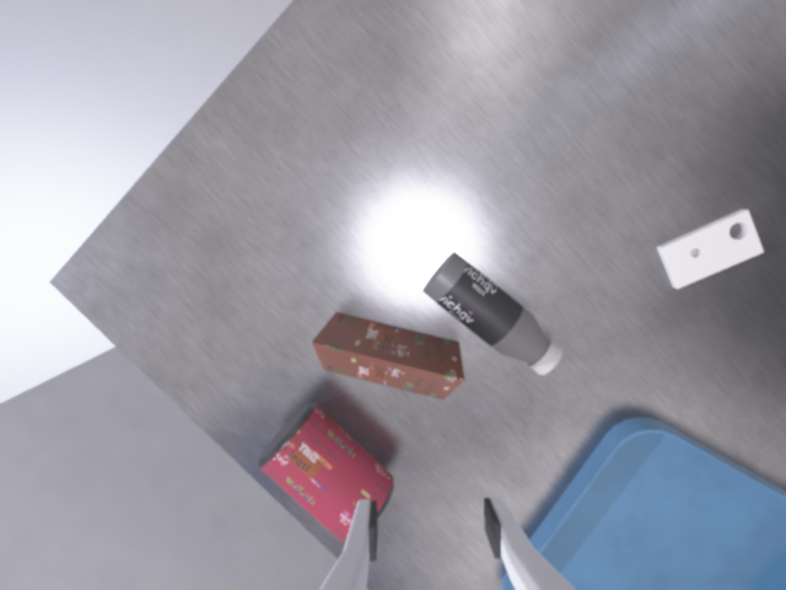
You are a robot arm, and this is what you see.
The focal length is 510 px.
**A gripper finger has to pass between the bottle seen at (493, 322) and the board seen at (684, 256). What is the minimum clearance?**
About 0.112 meters

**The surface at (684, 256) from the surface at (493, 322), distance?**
About 0.175 meters

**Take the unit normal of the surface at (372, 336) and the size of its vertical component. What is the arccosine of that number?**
About 90 deg

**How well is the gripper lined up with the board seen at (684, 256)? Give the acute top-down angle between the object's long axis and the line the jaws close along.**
About 25 deg

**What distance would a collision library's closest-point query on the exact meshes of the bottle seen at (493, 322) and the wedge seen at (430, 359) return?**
About 0.019 meters

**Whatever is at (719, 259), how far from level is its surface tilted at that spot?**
About 0 deg

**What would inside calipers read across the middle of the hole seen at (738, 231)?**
About 0.015 meters

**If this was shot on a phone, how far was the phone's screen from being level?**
About 13 deg

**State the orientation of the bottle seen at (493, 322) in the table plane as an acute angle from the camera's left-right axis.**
About 38 deg

